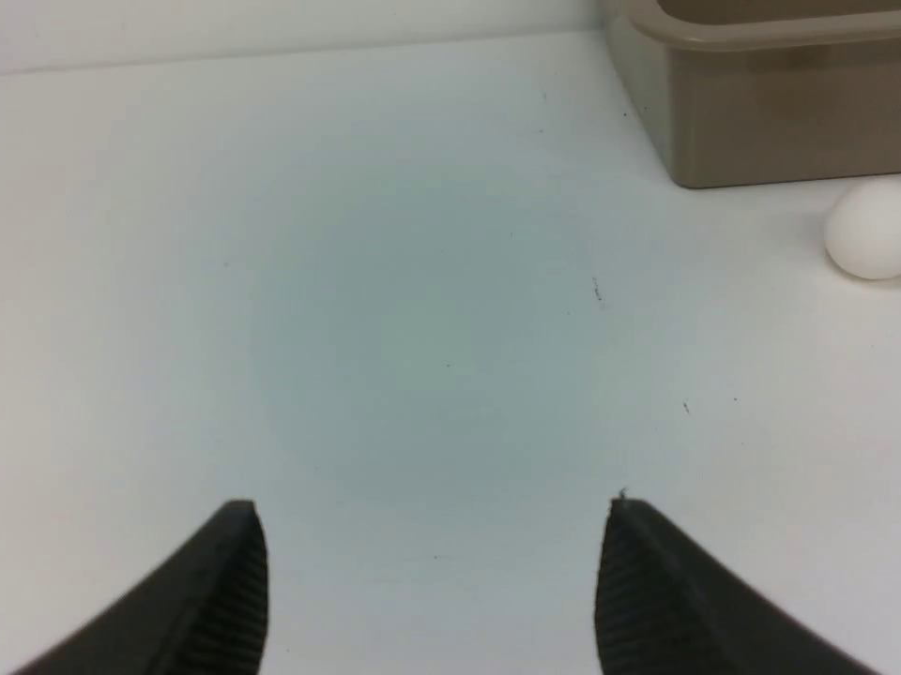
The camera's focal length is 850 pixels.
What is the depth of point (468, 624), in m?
0.25
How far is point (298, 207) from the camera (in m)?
0.41
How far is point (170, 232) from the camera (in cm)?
39.8
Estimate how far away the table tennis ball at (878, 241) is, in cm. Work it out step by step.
Actual span ≈ 4.1 cm
Opposite edges: (878, 179), (878, 280)
Span in the image = 280 − 179 = 101 px
Depth = focal length × actual span / span in the image = 850 × 4.1 / 101 = 34.5 cm
